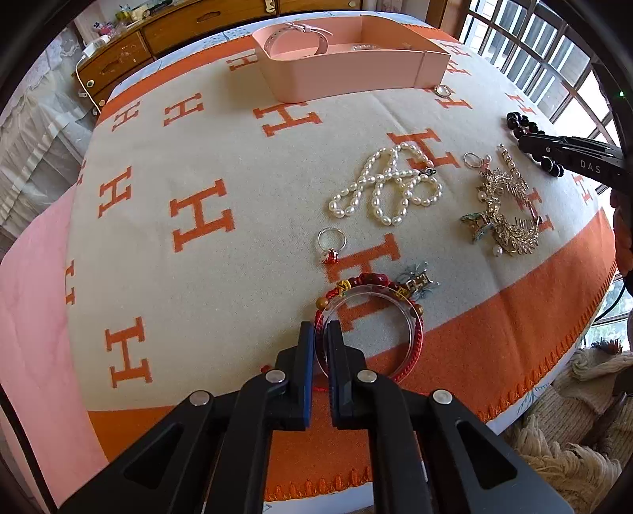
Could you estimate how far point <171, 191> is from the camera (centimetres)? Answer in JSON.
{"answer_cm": 15.8}
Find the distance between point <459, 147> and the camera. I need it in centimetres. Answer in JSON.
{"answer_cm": 16.3}
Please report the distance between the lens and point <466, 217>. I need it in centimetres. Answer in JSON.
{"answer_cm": 13.7}
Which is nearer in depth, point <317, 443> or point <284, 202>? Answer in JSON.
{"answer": "point <317, 443>"}
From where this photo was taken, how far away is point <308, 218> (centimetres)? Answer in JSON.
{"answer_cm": 14.7}
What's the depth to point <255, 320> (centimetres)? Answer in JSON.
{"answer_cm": 13.2}
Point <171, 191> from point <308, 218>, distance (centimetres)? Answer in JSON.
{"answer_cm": 11.2}
